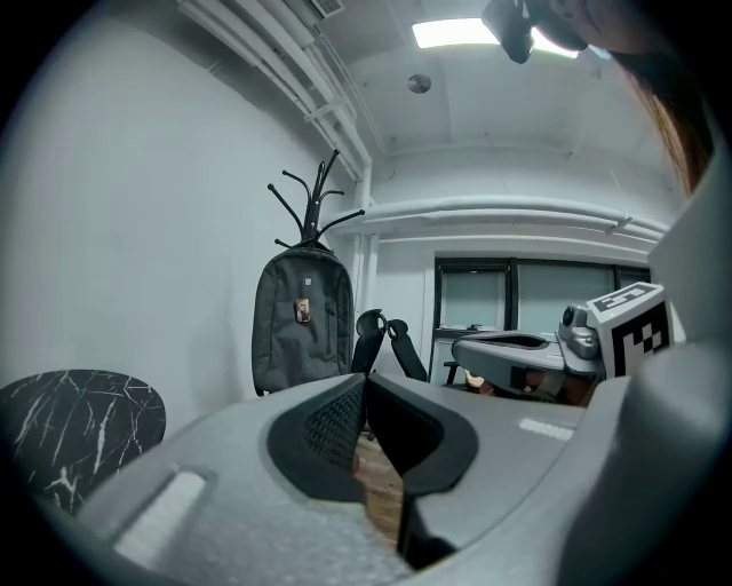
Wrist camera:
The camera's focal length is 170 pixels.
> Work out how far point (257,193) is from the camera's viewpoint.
106 centimetres.
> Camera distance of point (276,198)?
121 centimetres.
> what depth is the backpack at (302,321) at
51 centimetres.
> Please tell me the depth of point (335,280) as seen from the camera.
56 centimetres.
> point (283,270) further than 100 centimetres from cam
Nope.
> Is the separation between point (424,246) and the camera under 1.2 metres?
Nope.
